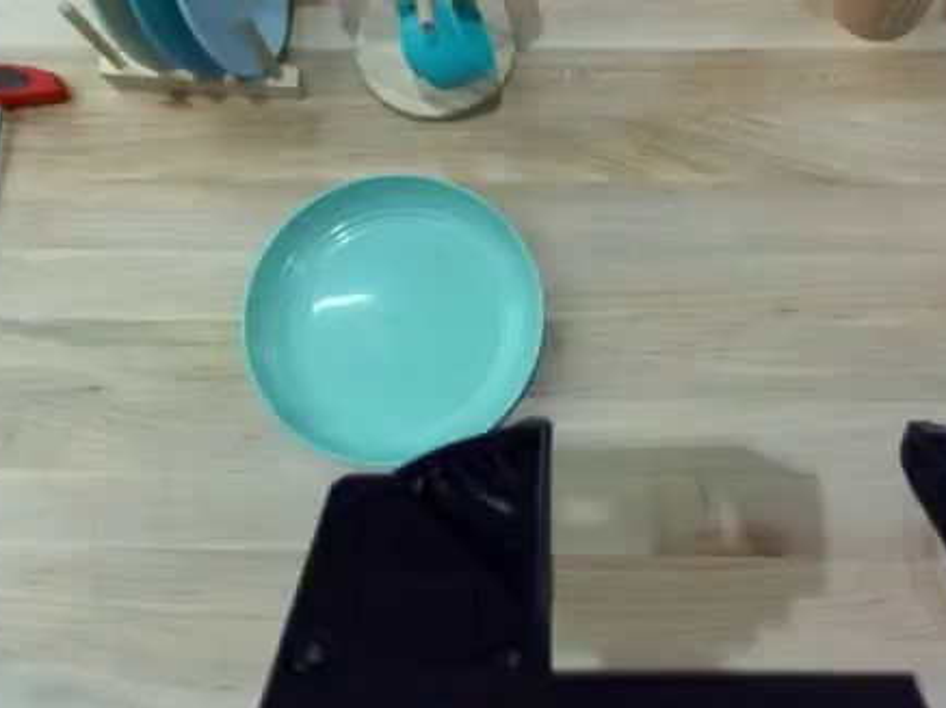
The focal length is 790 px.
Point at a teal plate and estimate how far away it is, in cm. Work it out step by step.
Location: (395, 289)
Edge pixels: (249, 369), (533, 264)
Apparent span = √((533 - 249)² + (369 - 264)²) = 303 px
Actual span ≈ 17.7 cm
Distance from the camera = focal length × actual span / apparent span = 790 × 17.7 / 303 = 46.1 cm
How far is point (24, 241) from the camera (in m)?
0.501
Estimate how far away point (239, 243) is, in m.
0.496
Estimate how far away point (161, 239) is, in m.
0.499
